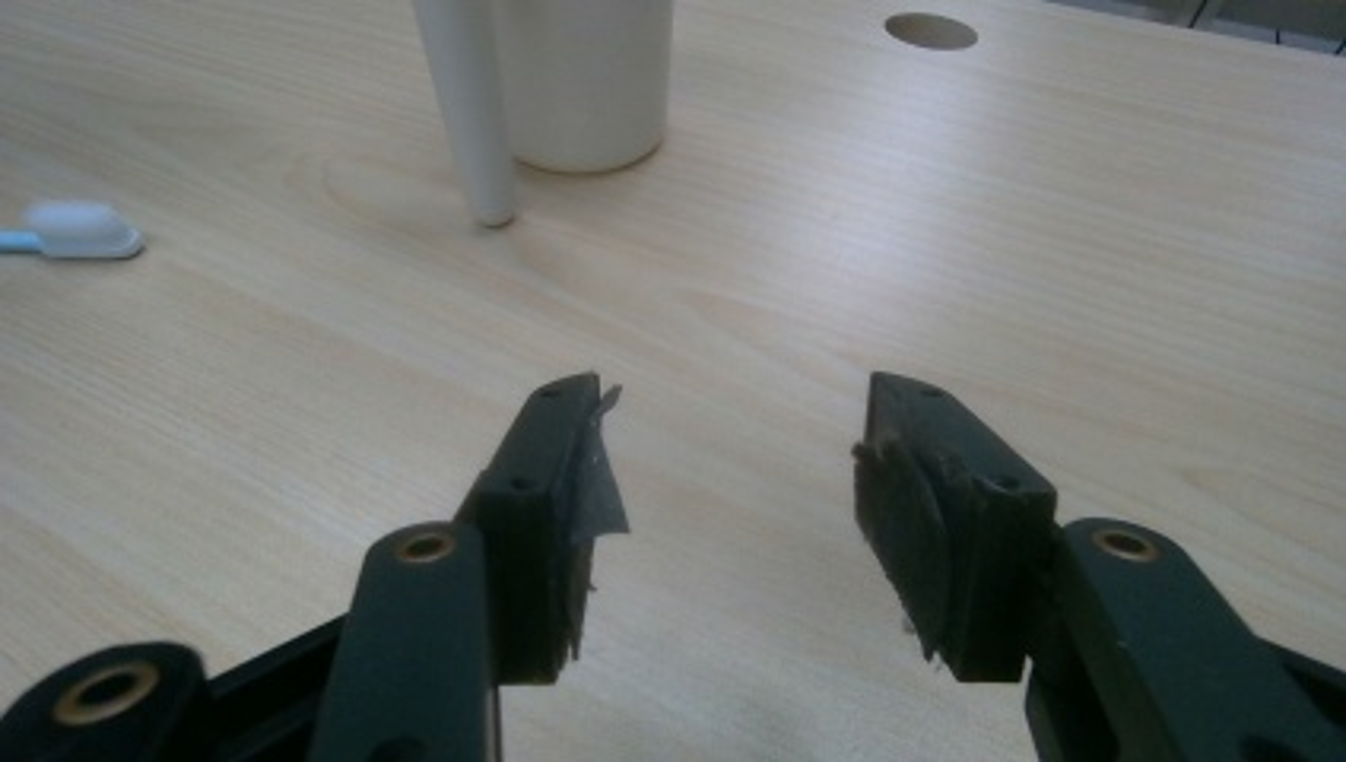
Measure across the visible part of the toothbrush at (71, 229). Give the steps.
Physical size ≈ 1.7 cm
Opposite edges: (71, 201), (71, 255)
Size in the image = 255 - 201 = 54 px
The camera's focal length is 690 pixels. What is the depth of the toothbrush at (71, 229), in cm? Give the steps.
Depth = focal length × physical size / size in the image = 690 × 1.7 / 54 = 21.7 cm
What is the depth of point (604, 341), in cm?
20.8
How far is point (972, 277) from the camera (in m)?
0.23
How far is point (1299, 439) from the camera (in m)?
0.19
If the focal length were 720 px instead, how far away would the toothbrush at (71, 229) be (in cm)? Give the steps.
Depth = focal length × physical size / size in the image = 720 × 1.7 / 54 = 22.7 cm
